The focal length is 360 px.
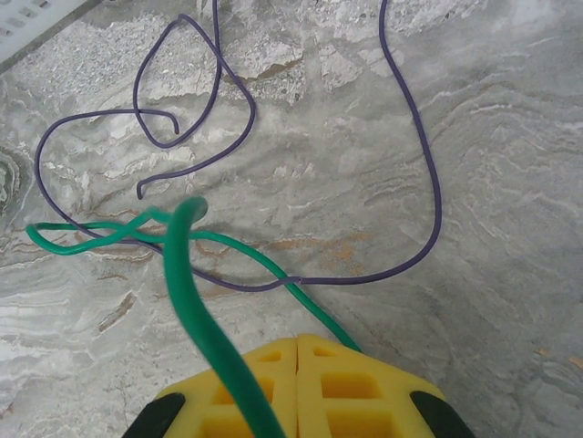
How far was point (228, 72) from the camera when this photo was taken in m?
0.155

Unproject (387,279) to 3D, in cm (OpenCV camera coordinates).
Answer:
(3.0, 1.9, 11.2)

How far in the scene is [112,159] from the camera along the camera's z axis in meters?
0.174

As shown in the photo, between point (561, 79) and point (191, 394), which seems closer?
point (191, 394)

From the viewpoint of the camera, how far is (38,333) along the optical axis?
17.0 cm

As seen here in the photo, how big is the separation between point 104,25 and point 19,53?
69mm

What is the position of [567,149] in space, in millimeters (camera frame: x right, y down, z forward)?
(78, -20, 100)

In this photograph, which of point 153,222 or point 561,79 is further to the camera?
point 153,222

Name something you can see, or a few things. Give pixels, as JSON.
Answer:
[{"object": "thin dark cable", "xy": [422, 136]}, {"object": "green cable", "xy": [196, 310]}]

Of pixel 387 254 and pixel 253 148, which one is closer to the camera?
pixel 387 254

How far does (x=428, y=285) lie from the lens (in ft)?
0.352

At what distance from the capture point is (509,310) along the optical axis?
9.8 centimetres

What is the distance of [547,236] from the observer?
98 millimetres

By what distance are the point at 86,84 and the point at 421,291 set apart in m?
0.199

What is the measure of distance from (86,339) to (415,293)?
142mm

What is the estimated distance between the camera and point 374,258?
115 millimetres

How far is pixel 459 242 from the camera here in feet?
0.349

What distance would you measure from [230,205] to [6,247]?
14.4cm
